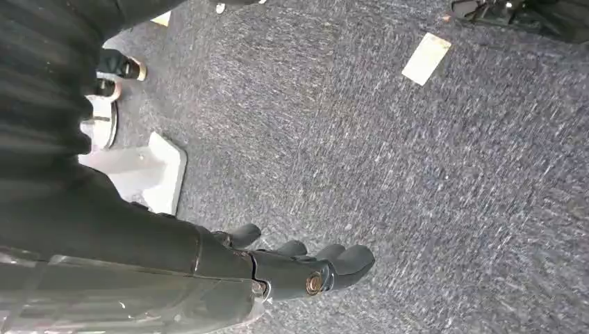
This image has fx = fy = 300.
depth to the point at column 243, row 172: 92 cm
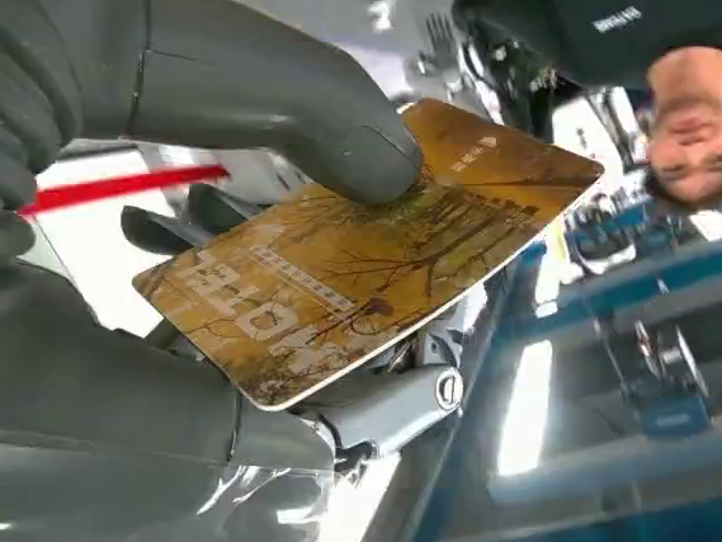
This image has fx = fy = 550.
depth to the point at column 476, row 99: 201 cm
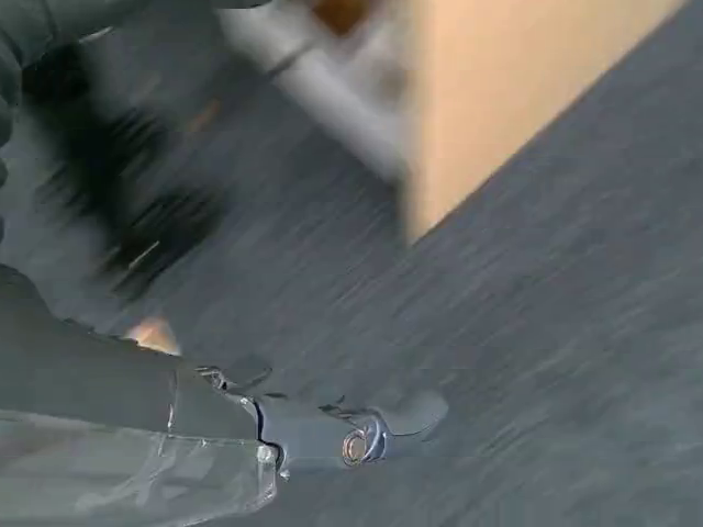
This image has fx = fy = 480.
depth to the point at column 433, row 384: 69 cm
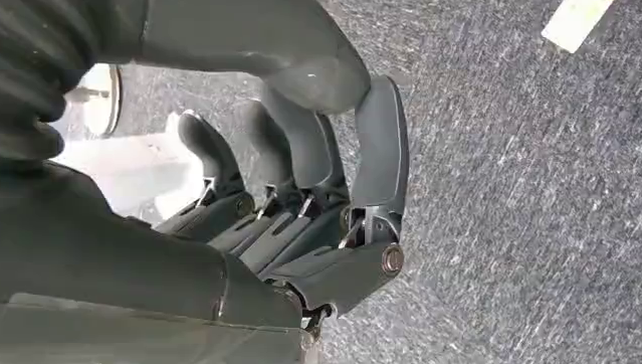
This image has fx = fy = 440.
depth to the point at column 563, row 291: 57 cm
